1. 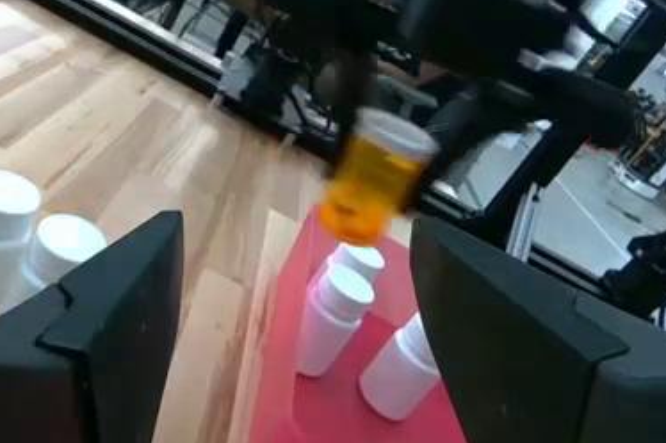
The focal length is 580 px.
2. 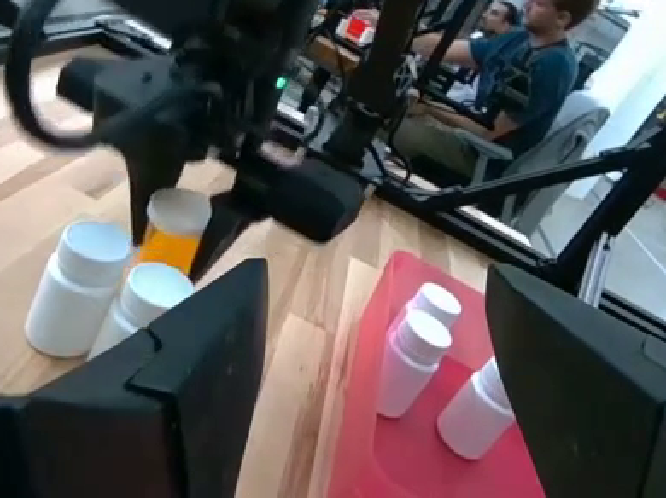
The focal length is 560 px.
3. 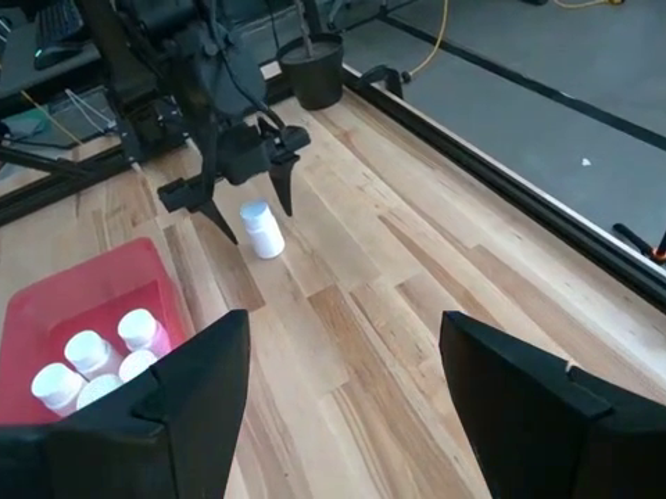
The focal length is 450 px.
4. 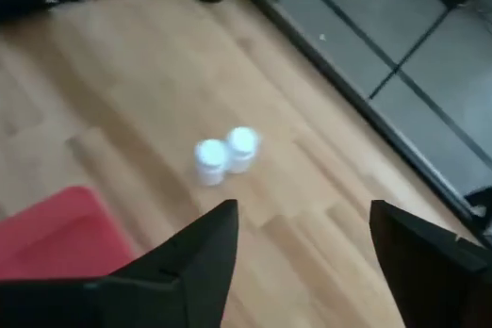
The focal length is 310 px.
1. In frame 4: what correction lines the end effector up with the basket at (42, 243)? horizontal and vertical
Left 27.9 centimeters and down 15.5 centimeters.
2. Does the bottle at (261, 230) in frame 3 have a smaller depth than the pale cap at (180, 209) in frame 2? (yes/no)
No.
